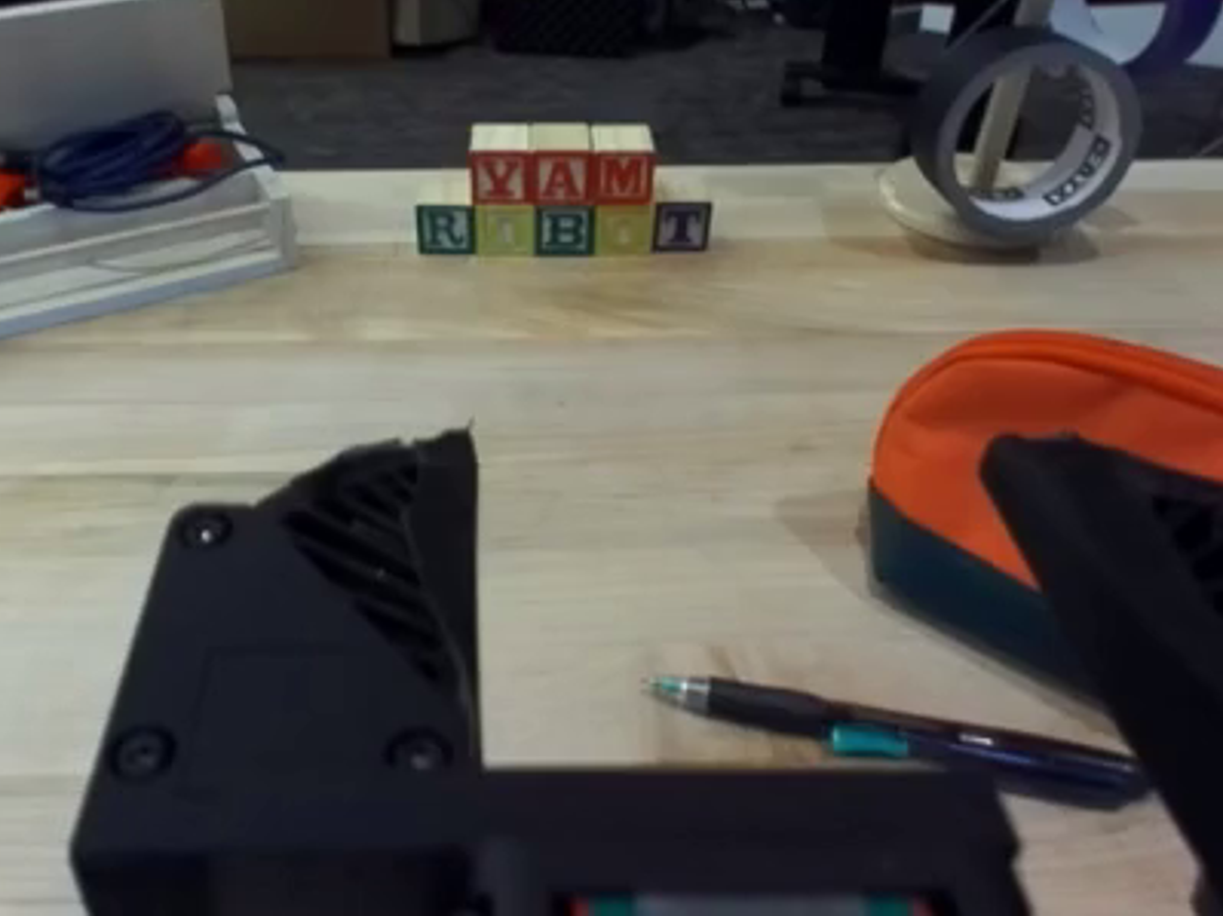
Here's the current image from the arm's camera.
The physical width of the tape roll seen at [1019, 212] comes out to 10.2 centimetres.
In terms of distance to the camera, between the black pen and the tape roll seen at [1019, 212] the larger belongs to the tape roll.
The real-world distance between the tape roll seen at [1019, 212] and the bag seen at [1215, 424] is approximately 26.0 centimetres.
